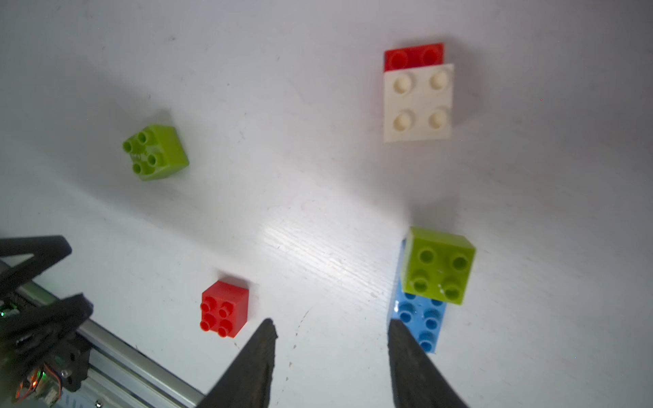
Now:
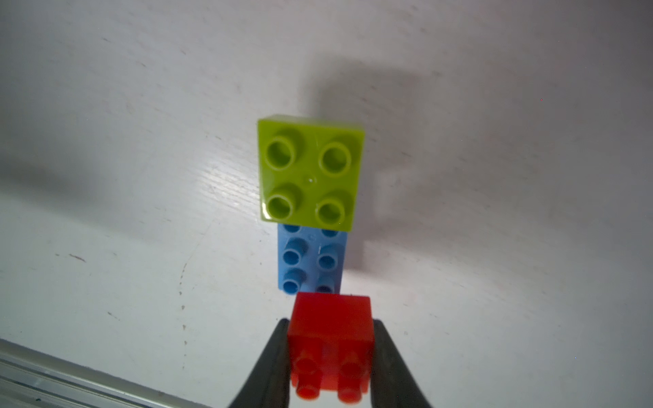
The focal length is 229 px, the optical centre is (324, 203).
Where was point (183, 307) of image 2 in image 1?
[294, 346]
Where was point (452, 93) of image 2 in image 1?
[520, 216]
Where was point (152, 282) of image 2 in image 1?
[277, 322]
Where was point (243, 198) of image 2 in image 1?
[363, 269]
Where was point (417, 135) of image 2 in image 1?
[495, 239]
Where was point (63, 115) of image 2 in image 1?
[261, 207]
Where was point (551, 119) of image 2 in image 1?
[596, 238]
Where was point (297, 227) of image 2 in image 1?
[413, 296]
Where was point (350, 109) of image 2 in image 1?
[448, 220]
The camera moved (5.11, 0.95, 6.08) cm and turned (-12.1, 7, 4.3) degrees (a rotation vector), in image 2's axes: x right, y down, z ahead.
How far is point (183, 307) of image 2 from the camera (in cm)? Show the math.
In image 1: (294, 346)
Lens distortion: small, but non-square pixels can throw off triangulation
Estimated depth ≈ 15.4 cm
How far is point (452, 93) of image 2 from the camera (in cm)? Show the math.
In image 1: (520, 216)
Lens distortion: small, but non-square pixels can throw off triangulation
Estimated depth ≈ 9.2 cm
